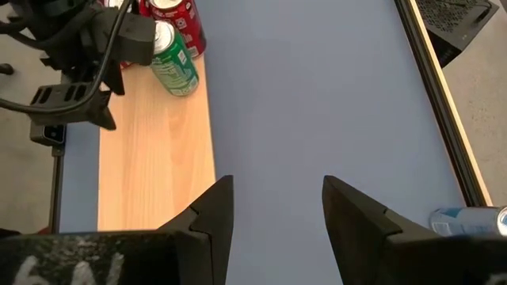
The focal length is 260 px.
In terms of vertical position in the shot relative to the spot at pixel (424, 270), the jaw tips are further up.
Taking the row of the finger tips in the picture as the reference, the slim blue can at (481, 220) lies below it.
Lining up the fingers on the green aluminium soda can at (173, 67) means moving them 13.9 centimetres to the left and 2.8 centimetres up.
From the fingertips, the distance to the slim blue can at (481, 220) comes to 37.9 centimetres.
